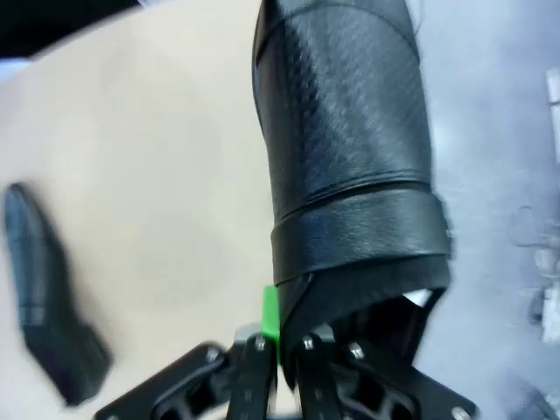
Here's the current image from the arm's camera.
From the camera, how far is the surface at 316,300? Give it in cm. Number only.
9.6
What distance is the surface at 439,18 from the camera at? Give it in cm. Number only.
107.2
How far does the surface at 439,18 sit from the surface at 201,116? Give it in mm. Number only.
1341
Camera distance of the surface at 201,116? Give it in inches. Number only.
11.7
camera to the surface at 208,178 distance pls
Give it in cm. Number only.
31.1
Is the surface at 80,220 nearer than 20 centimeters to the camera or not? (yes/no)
no
